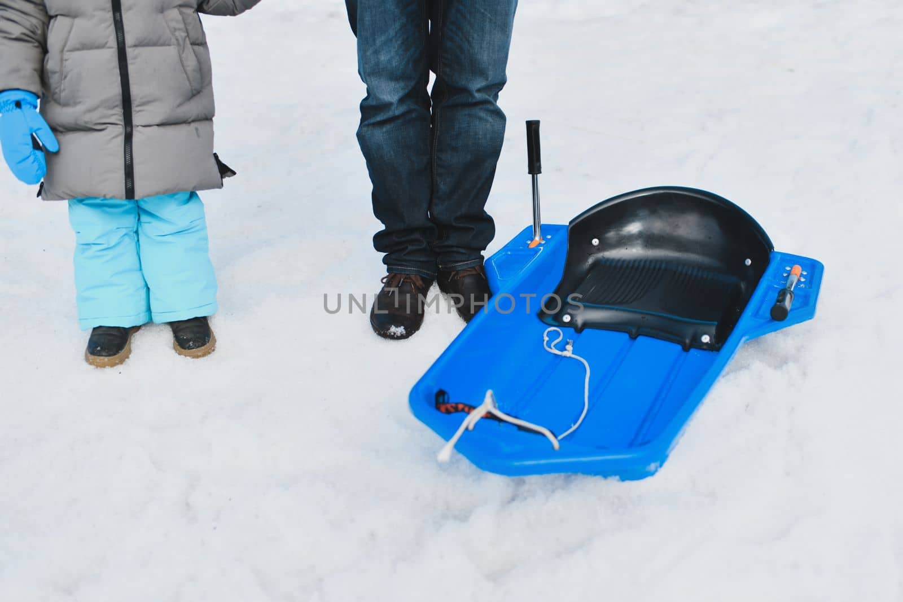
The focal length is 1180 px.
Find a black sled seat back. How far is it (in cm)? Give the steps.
Location: (661, 266)
Edges: (558, 284), (773, 248)
Size in the image = √((773 - 558)² + (284 - 248)²) = 218 px
Actual size ≈ 42.8 cm
Distance = focal length · actual size / size in the image = 1180 · 42.8 / 218 = 231.7 cm
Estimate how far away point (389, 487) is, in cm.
199.6
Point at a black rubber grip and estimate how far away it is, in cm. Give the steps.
Location: (533, 148)
Edges: (532, 119), (535, 174)
Size in the image = √((535 - 532)² + (174 - 119)²) = 55 px
Actual size ≈ 11.1 cm
Distance = focal length · actual size / size in the image = 1180 · 11.1 / 55 = 238.1 cm
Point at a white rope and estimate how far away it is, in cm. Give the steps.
Location: (504, 417)
Edges: (437, 457), (589, 365)
Size in the image = √((589 - 437)² + (457 - 365)²) = 178 px
Actual size ≈ 28.6 cm
Distance = focal length · actual size / size in the image = 1180 · 28.6 / 178 = 189.6 cm
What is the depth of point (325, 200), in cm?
304.3
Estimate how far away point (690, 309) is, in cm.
224.2
